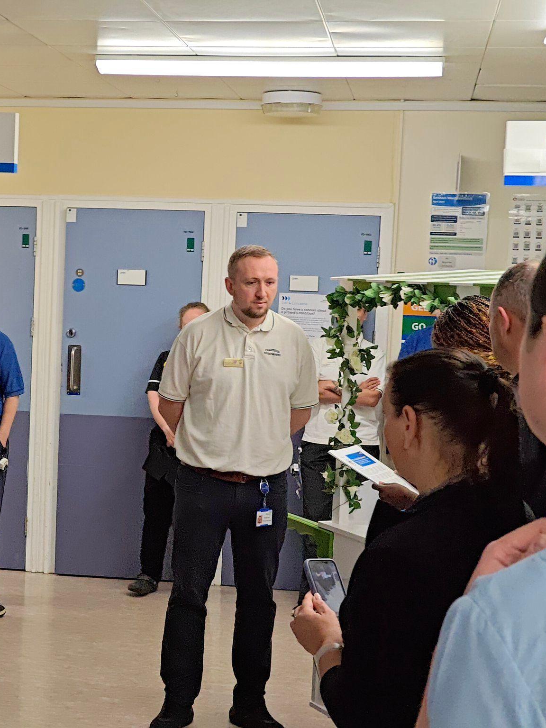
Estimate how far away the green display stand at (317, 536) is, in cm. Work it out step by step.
Edges: (288, 513), (332, 557)
Real size ≈ 24.7 cm
Size in the image = √((332 - 288)² + (557 - 513)²) = 62 px
Focal length ≈ 1010 px
Depth = focal length · real size / size in the image = 1010 · 24.7 / 62 = 402.4 cm
